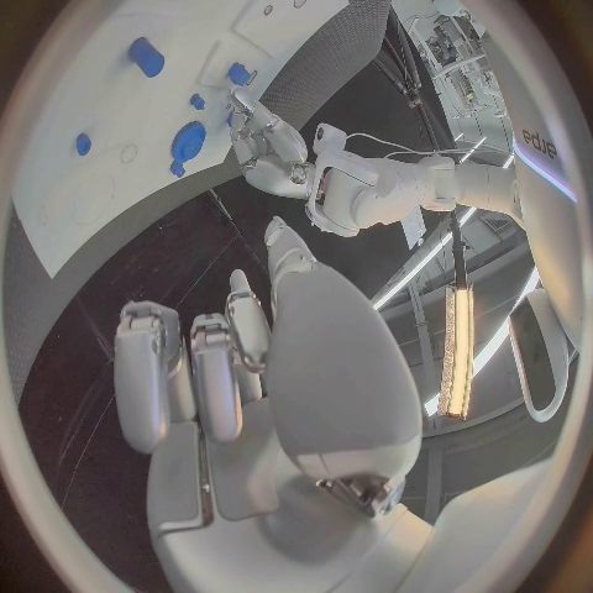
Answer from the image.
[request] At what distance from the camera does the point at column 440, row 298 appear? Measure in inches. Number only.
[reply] 88.7
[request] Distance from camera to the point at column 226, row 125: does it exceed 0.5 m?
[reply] no
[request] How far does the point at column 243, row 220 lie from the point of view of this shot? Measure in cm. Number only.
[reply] 98.7
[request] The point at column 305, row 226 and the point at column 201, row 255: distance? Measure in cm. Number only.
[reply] 63.3
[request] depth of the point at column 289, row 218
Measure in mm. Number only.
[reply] 990
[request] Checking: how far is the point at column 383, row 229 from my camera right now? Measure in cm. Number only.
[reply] 101.6
